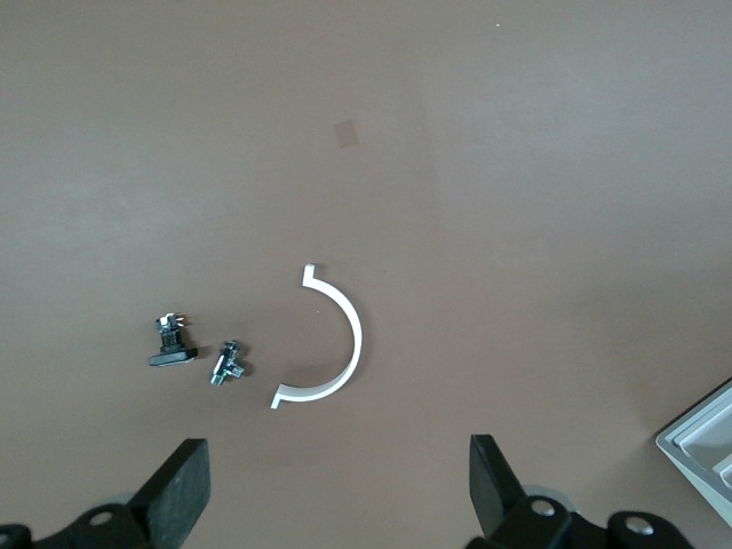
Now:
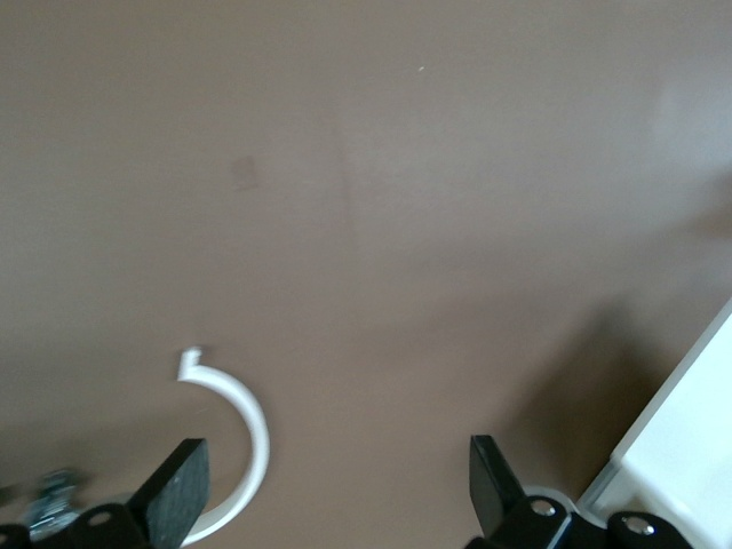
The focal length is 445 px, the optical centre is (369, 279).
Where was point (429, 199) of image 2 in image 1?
[504, 145]
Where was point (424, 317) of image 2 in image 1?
[498, 249]
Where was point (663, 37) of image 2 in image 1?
out of view
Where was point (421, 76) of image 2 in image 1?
[499, 32]
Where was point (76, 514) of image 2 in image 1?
[241, 368]
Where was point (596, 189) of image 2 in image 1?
[699, 123]
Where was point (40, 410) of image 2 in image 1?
[220, 300]
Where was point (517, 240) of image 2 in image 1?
[597, 180]
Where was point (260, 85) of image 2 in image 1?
[358, 61]
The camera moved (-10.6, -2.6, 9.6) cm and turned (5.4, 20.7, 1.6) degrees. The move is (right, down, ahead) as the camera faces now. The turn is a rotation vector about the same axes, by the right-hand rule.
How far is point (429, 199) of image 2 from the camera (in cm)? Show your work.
Match in image 1: (504, 145)
Lens distortion: small
Corrected for the turn = (504, 145) rotated by (-5.4, -20.7, -1.6) degrees = (335, 193)
Disparity in x = 335 - 429 = -94 px
Pixels from centre = 335 - 369 = -34 px
Depth = (focal length · move right - pixels from centre · move ahead) / disparity = (445 · (-10.6) - (-34) · 9.6) / (-94) = (-4717 - (-326.4)) / (-94) = -4390.6 / (-94) = 46.7 cm
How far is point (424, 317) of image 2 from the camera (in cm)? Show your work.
Match in image 1: (498, 249)
Lens distortion: small
Corrected for the turn = (498, 249) rotated by (-5.4, -20.7, -1.6) degrees = (333, 291)
Disparity in x = 333 - 424 = -91 px
Pixels from centre = 333 - 369 = -36 px
Depth = (focal length · move right - pixels from centre · move ahead) / disparity = (445 · (-10.6) - (-36) · 9.6) / (-91) = (-4717 - (-345.6)) / (-91) = -4371.4 / (-91) = 48.0 cm
